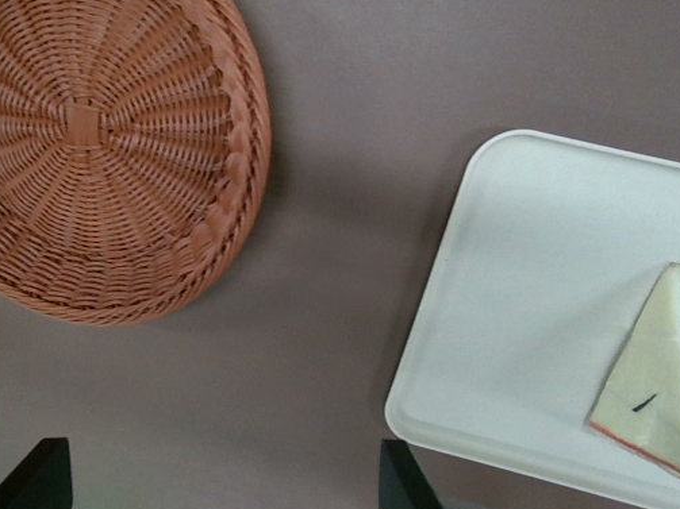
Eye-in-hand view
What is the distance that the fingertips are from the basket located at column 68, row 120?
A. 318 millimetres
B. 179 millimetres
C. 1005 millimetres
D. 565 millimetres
A
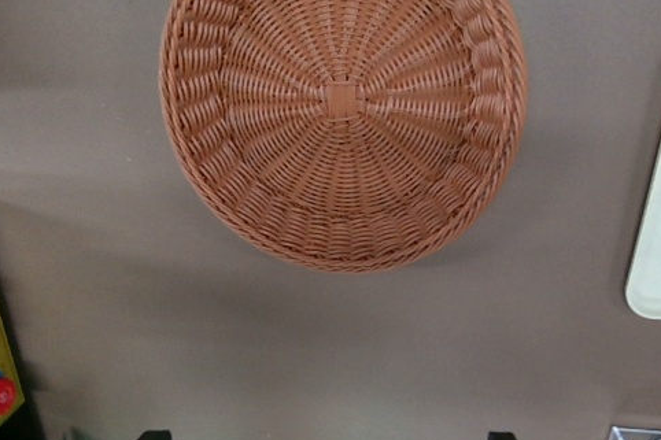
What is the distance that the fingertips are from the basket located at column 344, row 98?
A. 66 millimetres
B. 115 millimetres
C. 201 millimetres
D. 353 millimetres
D
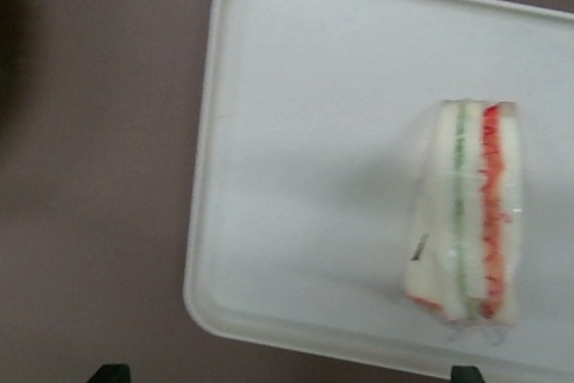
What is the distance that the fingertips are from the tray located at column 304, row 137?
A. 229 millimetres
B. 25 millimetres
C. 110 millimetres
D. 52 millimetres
A
